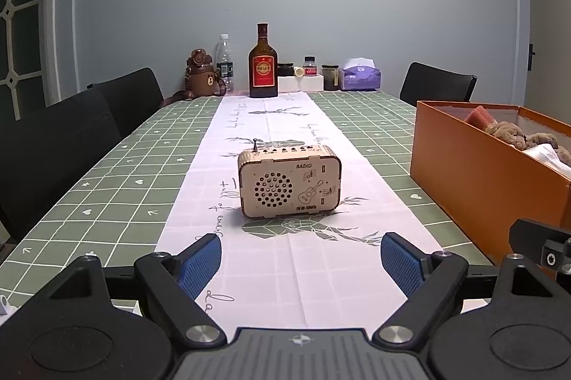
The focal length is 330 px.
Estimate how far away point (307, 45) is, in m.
1.228
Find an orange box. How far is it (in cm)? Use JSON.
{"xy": [483, 182], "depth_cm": 30.1}
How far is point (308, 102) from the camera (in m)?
1.015
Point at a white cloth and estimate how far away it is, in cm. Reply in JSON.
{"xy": [545, 153], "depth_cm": 32.0}
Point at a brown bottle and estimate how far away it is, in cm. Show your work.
Position in the image: (263, 57)
Edge pixels: (248, 60), (276, 60)
Size in the image = 276 − 248 = 28 px
Physical size ≈ 9.4 cm
Depth = focal length × physical size / size in the image = 330 × 9.4 / 28 = 110.8 cm
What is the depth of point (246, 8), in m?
1.147
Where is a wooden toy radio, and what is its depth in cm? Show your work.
Position in the image: (292, 178)
Edge pixels: (239, 178), (340, 178)
Size in the image = 340 − 239 = 101 px
Physical size ≈ 11.4 cm
Depth = focal length × physical size / size in the image = 330 × 11.4 / 101 = 37.2 cm
